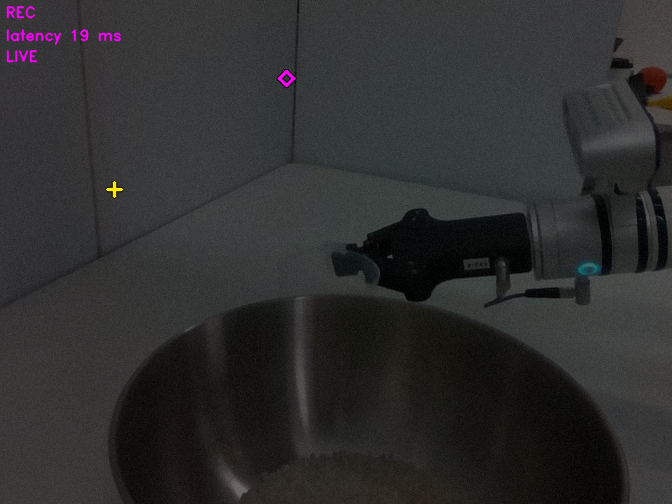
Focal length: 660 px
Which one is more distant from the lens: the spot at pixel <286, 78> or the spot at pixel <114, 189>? The spot at pixel <286, 78>.
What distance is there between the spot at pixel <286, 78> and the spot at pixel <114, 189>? 362 millimeters.
